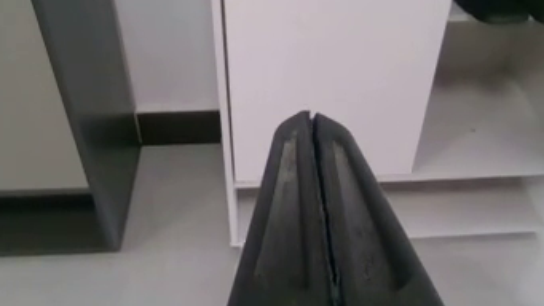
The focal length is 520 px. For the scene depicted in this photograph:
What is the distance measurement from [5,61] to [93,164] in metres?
0.171

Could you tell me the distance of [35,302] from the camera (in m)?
0.739

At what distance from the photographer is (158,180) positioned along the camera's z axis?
90.8cm

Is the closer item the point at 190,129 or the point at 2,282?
the point at 2,282

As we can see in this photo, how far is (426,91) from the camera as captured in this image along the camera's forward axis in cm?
63.3

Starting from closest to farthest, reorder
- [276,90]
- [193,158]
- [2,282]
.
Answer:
[276,90] < [2,282] < [193,158]

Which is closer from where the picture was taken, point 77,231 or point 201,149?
point 77,231

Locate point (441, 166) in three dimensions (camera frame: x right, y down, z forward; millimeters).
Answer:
(237, 19, 748)

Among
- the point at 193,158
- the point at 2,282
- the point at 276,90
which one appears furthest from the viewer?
the point at 193,158

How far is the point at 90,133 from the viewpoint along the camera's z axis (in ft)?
2.208

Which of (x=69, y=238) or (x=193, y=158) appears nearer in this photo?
(x=69, y=238)

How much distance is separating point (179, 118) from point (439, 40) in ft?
1.697

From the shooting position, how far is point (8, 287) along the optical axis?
753 millimetres

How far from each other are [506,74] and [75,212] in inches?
28.89

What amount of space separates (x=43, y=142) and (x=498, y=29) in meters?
0.711

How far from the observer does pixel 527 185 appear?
84.6 centimetres

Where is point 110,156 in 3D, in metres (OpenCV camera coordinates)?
(-0.237, 0.006, 0.769)

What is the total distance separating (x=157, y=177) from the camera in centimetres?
91.0

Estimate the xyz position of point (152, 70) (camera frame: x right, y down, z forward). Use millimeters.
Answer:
(-205, -140, 896)

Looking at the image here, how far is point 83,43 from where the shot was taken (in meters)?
0.651

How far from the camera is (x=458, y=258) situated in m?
0.807

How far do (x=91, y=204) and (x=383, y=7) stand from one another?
51.6 centimetres

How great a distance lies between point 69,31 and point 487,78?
0.655 metres
